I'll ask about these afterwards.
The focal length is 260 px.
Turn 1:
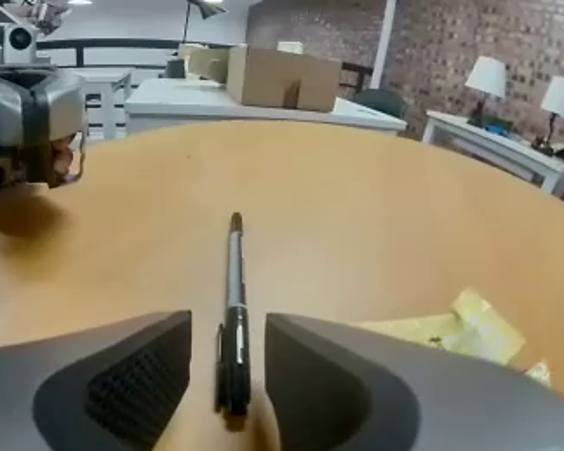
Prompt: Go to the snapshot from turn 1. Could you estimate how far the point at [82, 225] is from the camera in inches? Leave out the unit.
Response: 6.3

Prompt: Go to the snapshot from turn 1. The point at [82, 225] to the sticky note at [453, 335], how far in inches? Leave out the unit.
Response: 9.8

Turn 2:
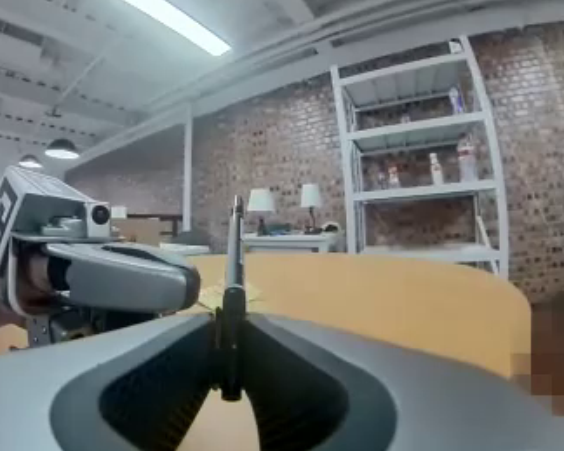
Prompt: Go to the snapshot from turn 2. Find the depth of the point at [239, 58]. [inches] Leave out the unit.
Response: 93.8

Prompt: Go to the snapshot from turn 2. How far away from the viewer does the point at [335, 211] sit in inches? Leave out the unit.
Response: 95.4

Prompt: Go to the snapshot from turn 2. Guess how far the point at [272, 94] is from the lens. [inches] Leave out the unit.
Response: 104.8

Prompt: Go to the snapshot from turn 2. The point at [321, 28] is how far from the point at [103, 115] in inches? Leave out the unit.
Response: 145.8

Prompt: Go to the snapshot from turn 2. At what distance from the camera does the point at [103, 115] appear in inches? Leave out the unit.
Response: 137.4

